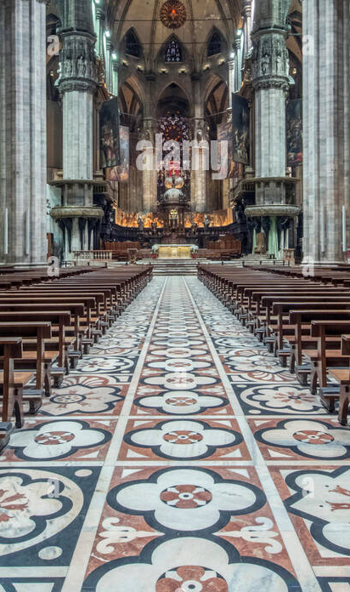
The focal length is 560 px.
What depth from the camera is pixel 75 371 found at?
21.0 feet

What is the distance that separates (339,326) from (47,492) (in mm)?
2487

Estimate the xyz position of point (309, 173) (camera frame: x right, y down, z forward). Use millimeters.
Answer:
(4195, -3844, 16960)

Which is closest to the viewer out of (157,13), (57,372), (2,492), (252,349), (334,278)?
(2,492)

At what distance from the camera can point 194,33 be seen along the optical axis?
46.8 meters

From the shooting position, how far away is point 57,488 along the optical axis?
3385 millimetres

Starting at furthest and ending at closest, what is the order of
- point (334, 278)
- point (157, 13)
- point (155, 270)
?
point (157, 13) → point (155, 270) → point (334, 278)

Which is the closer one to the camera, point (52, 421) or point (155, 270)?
point (52, 421)

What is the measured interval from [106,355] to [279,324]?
7.31 feet

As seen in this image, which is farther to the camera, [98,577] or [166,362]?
[166,362]

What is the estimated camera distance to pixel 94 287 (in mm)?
9339

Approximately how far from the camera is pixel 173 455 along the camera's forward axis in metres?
3.86

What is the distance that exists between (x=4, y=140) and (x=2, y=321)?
13222 mm

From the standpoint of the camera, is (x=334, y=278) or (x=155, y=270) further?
(x=155, y=270)

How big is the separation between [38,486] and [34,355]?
2593 millimetres

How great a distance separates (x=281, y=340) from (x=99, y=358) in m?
2.22

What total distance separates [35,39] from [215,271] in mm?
9237

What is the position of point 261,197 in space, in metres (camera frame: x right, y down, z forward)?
(4.41, -5.07, 28.06)

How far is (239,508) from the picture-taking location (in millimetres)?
3125

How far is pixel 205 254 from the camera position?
33437 millimetres

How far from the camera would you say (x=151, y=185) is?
48674 mm

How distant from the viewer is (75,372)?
6.33 meters

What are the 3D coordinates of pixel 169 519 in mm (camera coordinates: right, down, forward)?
(-25, 1072, 3012)
